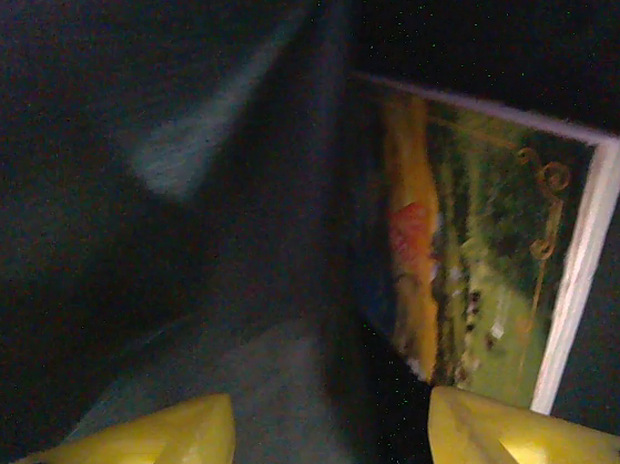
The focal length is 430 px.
So how far away from us is point (174, 430) in this picture?
approx. 74 millimeters
distance camera point (179, 443)
approx. 69 millimeters
How far away from the viewer does point (90, 456) sit?
approx. 67 millimeters
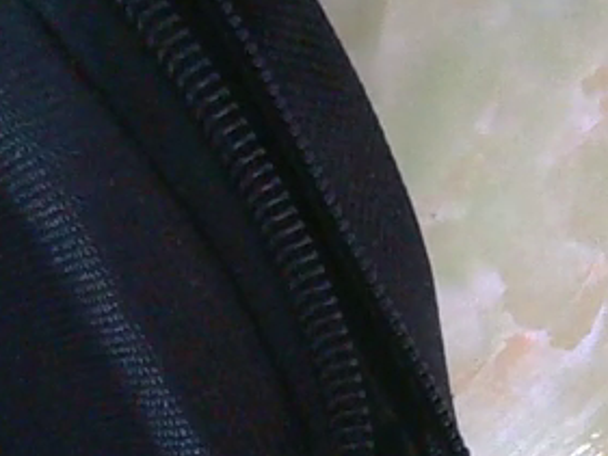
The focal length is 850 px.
So how far away from us is point (5, 143) in this picture?
approx. 139 millimeters
distance camera point (600, 368)
approx. 161 millimeters
How far away from the viewer does point (137, 385) sit?
approx. 141 millimeters
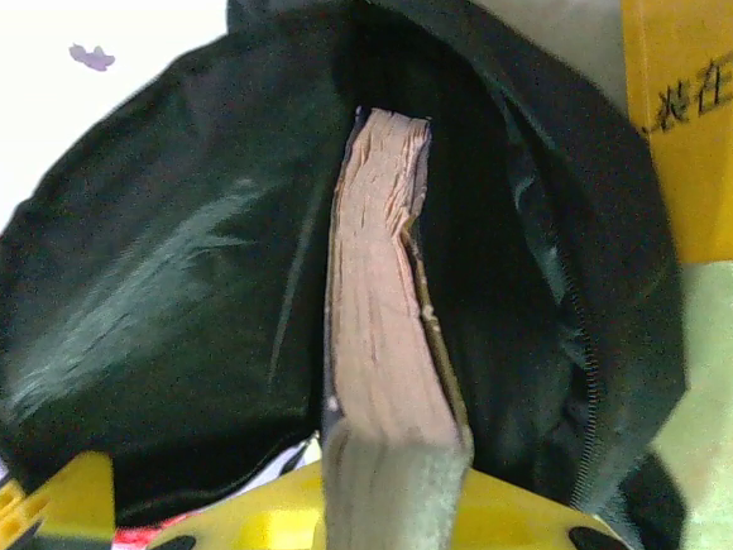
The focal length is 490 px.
So how far away from us is point (151, 207) in this picture?
approx. 189 millimeters
distance camera point (128, 395)
approx. 217 millimeters
How far away from the viewer does point (201, 132) sit?
approx. 184 millimeters
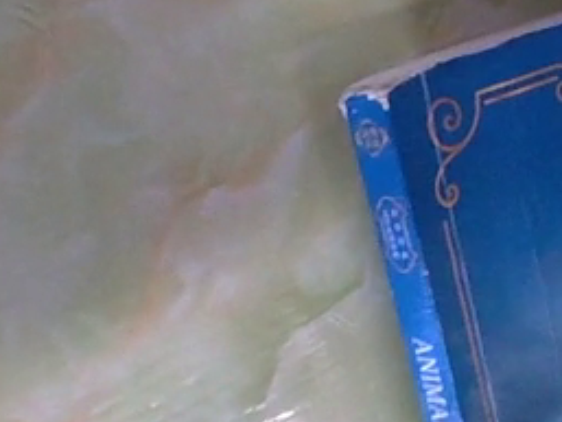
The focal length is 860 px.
So how far away from us is point (517, 95) in this picture?
approx. 140 millimeters
distance camera point (407, 173)
approx. 133 millimeters
How far away from the viewer does point (211, 189) sit?
approx. 135 millimeters
